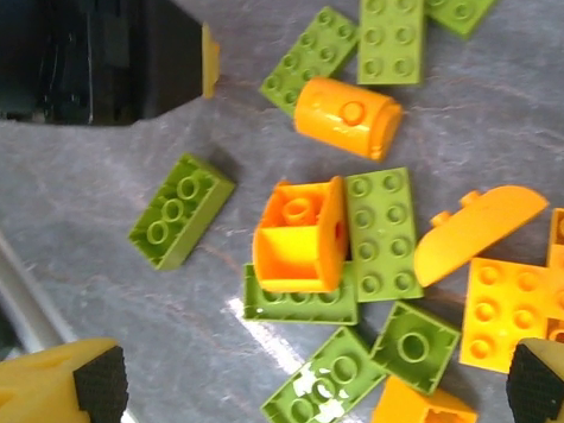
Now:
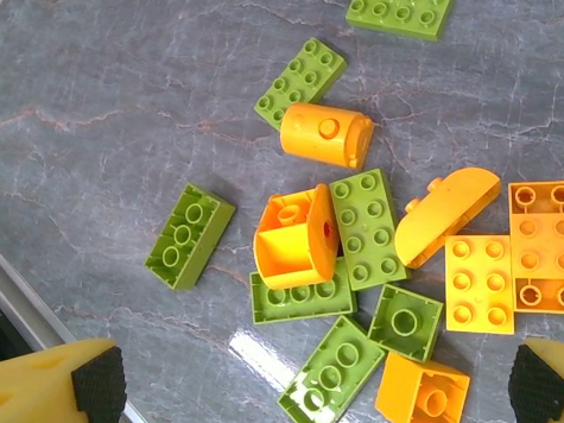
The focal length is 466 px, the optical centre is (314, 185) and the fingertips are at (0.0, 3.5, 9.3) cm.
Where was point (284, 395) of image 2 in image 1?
[269, 401]
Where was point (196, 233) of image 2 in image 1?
[188, 210]
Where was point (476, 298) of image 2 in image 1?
[499, 334]
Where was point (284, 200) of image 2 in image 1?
[292, 190]
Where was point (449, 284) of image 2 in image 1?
[470, 313]
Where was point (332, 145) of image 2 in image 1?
[355, 132]
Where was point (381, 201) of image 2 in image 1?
[404, 206]
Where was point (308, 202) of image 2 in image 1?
[320, 198]
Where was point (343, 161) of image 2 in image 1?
[364, 151]
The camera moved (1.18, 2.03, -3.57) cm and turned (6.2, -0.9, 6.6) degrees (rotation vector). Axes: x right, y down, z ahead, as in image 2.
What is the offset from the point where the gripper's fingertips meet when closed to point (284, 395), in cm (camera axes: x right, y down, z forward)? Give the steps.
Match in image 1: (269, 401)
Lens distortion: small
Corrected for the turn = (269, 401) rotated by (-6.2, 0.9, -6.6) degrees = (304, 469)
Shift in y = 469 - 395 = 74 px
Pixels from centre = 469 - 185 = 284 px
Depth = (focal length * move down - pixels from centre * move ahead) / shift = (466 * 2.03 - 284 * (-3.57)) / 74 = (945.98 - (-1013.88)) / 74 = 1959.86 / 74 = 26.5 cm
Right of the camera = (x - centre x) * depth / focal length = (284 - 314) * 26.5 / 466 = -1.7 cm
Down from the camera = (y - centre y) * depth / focal length = (395 - 185) * 26.5 / 466 = 11.9 cm
From the fingertips = (right, down, depth) - fingertips = (-1.7, 11.9, 26.5) - (0.0, 3.5, 9.3) = (-1.7, 8.4, 17.2) cm
Between the fingers? no
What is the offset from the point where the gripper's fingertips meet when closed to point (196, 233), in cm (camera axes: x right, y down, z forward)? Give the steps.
Match in image 1: (188, 210)
Lens distortion: small
Corrected for the turn = (188, 210) rotated by (-6.2, 0.9, -6.6) degrees = (201, 275)
Shift in y = 275 - 233 = 42 px
Pixels from centre = 275 - 185 = 90 px
Depth = (focal length * move down - pixels from centre * move ahead) / shift = (466 * 2.03 - 90 * (-3.57)) / 42 = (945.98 - (-321.3)) / 42 = 1267.28 / 42 = 30.2 cm
Right of the camera = (x - centre x) * depth / focal length = (196 - 314) * 30.2 / 466 = -7.6 cm
Down from the camera = (y - centre y) * depth / focal length = (233 - 185) * 30.2 / 466 = 3.1 cm
From the fingertips = (right, down, depth) - fingertips = (-7.6, 3.1, 30.2) - (0.0, 3.5, 9.3) = (-7.6, -0.4, 20.9) cm
Between the fingers? no
